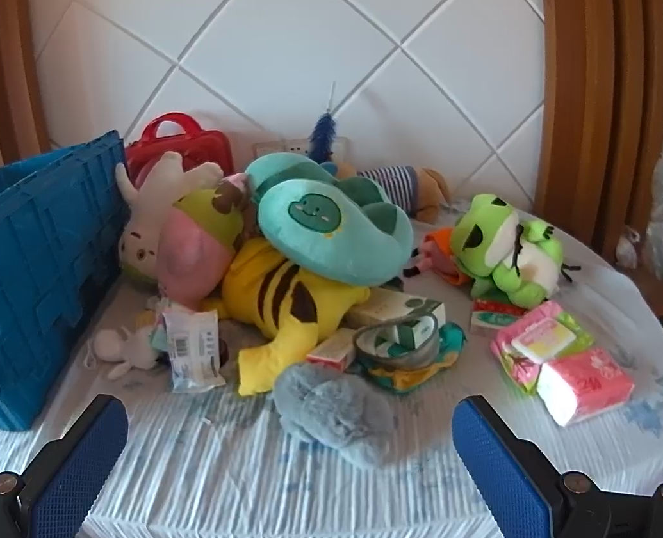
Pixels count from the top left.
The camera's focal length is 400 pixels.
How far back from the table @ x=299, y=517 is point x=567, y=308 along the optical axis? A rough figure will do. Just about 28 cm.
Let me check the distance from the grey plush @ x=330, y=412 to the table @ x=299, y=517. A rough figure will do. Estimated: 12 cm.
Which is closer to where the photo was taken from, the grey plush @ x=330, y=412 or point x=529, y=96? Pretty sure it's the grey plush @ x=330, y=412.
